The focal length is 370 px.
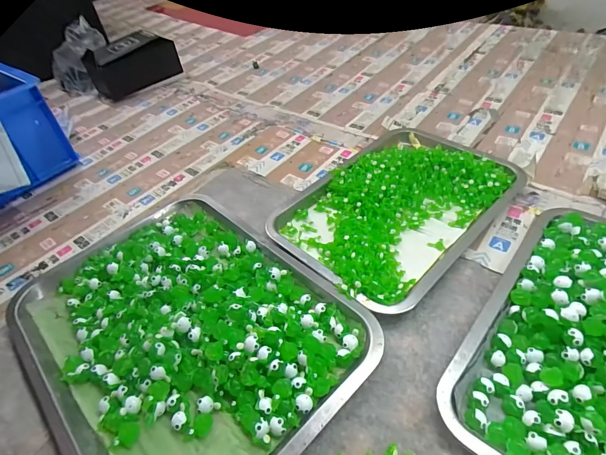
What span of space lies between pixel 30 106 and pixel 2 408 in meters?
0.433

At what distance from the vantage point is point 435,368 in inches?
12.81

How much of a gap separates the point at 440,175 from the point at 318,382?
0.322 metres

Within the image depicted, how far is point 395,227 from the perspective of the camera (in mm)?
452

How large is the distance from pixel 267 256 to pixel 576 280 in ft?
1.039

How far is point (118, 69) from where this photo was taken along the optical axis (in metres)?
0.796

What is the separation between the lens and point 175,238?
1.517ft

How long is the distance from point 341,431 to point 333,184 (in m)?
0.308

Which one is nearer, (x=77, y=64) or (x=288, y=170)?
(x=288, y=170)

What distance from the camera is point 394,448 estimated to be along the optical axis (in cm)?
28.3

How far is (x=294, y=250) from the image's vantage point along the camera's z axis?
427 mm

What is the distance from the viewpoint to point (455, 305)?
1.207 ft

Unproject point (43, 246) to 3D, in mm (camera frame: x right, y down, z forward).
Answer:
(-349, 26, 491)

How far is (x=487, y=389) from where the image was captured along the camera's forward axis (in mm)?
301

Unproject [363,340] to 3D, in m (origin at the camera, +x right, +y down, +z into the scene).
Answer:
(0.056, 0.106, 0.341)

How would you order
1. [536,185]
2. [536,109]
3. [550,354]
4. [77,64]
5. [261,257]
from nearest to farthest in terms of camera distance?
[550,354] < [261,257] < [536,185] < [536,109] < [77,64]

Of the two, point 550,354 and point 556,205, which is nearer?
point 550,354

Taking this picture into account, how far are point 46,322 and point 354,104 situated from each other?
0.586 metres

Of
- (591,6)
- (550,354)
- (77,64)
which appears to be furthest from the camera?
(591,6)

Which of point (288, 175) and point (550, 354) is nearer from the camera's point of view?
point (550, 354)

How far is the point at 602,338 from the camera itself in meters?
0.306

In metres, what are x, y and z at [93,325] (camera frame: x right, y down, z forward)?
(-0.219, 0.102, 0.382)

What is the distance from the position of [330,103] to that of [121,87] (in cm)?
47.0
